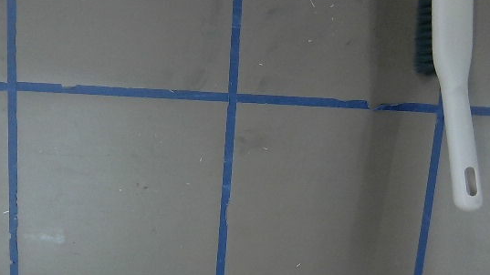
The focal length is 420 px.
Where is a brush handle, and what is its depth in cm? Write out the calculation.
Location: (464, 171)
Edges: (454, 87), (469, 210)
Span in pixels = √((469 − 454)² + (210 − 87)²) = 124 px
Actual span ≈ 12.0 cm
Depth = focal length × actual span ÷ span in pixels = 420 × 12.0 ÷ 124 = 40.6 cm
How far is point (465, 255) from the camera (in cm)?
50.6
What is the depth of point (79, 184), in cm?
48.5
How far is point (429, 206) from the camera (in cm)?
49.5
